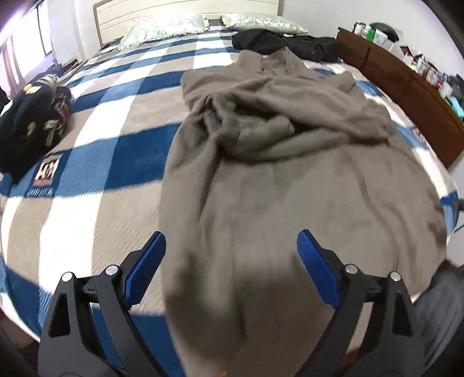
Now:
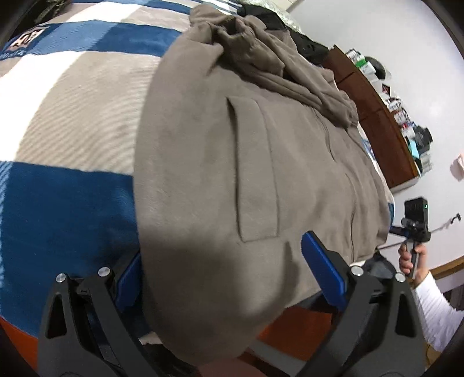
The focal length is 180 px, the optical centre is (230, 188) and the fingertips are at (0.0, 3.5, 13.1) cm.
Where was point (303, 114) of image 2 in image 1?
[328, 171]
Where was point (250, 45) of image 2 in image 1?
[235, 138]
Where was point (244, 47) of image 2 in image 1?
[231, 142]
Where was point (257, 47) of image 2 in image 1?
[244, 134]
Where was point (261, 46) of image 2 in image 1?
[250, 127]
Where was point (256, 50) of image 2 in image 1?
[244, 139]
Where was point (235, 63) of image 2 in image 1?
[234, 155]
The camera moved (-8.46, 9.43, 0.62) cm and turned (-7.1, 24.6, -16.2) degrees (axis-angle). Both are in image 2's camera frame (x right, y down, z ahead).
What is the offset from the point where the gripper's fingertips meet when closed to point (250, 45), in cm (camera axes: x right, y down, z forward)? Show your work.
In image 1: (235, 138)
Lens distortion: large, but it has little effect on this depth
With the camera's turn undone = (235, 138) rotated by (7.1, -24.6, 16.2) degrees = (173, 101)
Parallax in x = 173 − 250 = -77 px
Pixels from centre = 173 − 230 = -57 px
Depth = (focal length × move right − pixels from centre × move ahead) ÷ parallax = (180 × (-8.46) − (-57) × 0.62) ÷ (-77) = (-1522.8 − (-35.34)) ÷ (-77) = -1487.46 ÷ (-77) = 19.3 cm
Right of the camera ≈ 2.7 cm
Down from the camera ≈ -20.2 cm
From the fingertips = (right, down, depth) − fingertips = (2.7, -20.2, 19.3) − (0.0, 3.5, 13.1) = (2.7, -23.7, 6.2) cm
Between the fingers? no
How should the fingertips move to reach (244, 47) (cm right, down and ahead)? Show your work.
In image 1: (231, 142)
Lens distortion: large, but it has little effect on this depth
With the camera's turn undone = (231, 142) rotated by (7.1, -24.6, 16.2) degrees = (167, 103)
Parallax in x = 167 − 244 = -77 px
Pixels from centre = 167 − 230 = -63 px
Depth = (focal length × move right − pixels from centre × move ahead) ÷ parallax = (180 × (-8.46) − (-63) × 0.62) ÷ (-77) = (-1522.8 − (-39.06)) ÷ (-77) = -1483.74 ÷ (-77) = 19.3 cm
Right of the camera ≈ 1.8 cm
Down from the camera ≈ -19.5 cm
From the fingertips = (right, down, depth) − fingertips = (1.8, -19.5, 19.3) − (0.0, 3.5, 13.1) = (1.8, -23.0, 6.2) cm
Between the fingers? no
